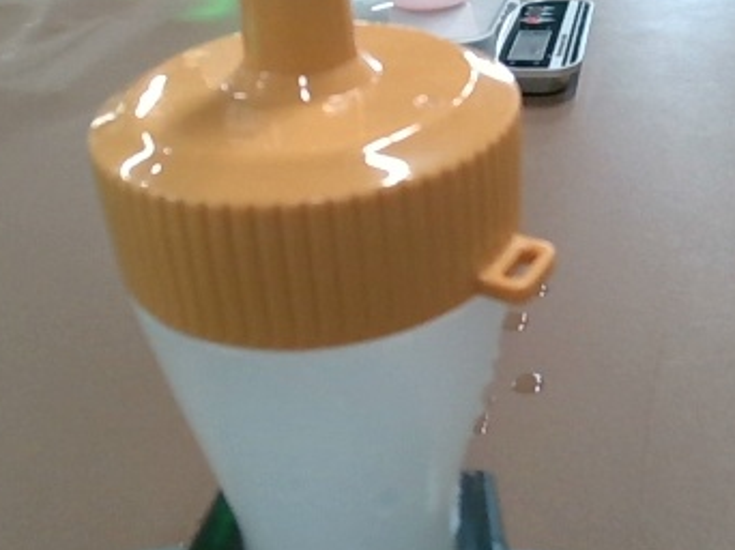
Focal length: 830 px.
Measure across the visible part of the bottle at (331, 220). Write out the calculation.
Actual size ≈ 4.7 cm
Opposite edges: (123, 274), (518, 173)
Size in pixels = √((518 - 123)² + (274 - 173)²) = 408 px
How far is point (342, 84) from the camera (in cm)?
9.7
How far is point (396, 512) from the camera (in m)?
0.113
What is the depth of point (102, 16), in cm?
76.7
